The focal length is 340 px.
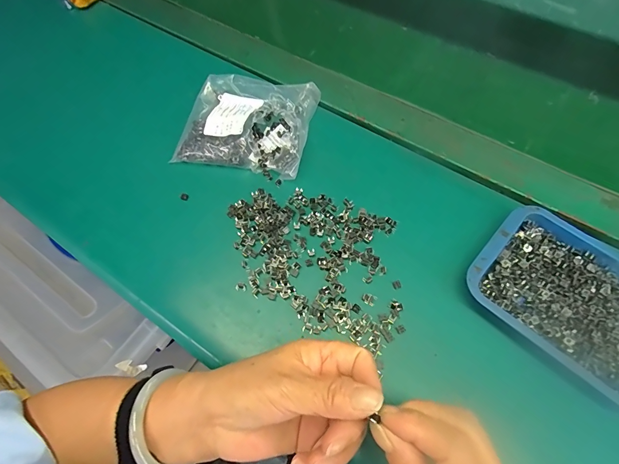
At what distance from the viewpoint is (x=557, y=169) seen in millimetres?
365

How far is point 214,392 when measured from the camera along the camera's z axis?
21.7 centimetres

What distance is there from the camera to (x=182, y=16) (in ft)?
1.536

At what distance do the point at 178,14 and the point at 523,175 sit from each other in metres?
0.484

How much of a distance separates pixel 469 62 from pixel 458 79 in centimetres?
3.8

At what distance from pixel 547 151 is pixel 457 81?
5.34 inches

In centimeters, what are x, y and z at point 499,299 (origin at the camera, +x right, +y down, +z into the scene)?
(16.8, 6.0, 30.1)

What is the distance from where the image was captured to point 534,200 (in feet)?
1.140

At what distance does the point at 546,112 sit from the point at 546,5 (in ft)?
0.662

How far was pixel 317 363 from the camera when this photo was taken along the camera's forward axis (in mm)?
231

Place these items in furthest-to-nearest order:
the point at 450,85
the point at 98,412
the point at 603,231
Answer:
the point at 450,85, the point at 603,231, the point at 98,412

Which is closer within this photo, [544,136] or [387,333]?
[387,333]

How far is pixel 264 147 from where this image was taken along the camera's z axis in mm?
387

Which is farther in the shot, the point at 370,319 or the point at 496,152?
the point at 496,152

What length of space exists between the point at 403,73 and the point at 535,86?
16.1 cm

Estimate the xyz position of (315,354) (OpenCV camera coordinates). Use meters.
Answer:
(0.004, 0.084, 0.234)

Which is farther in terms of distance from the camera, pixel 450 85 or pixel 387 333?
pixel 450 85

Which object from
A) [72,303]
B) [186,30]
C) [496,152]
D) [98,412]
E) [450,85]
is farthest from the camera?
[72,303]

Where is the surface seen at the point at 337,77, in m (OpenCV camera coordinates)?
(0.036, -0.197, 0.436)

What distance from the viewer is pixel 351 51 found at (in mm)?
468

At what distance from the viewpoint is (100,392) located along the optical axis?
0.269 meters

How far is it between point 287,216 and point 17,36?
65.1 cm

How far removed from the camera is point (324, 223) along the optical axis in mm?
344
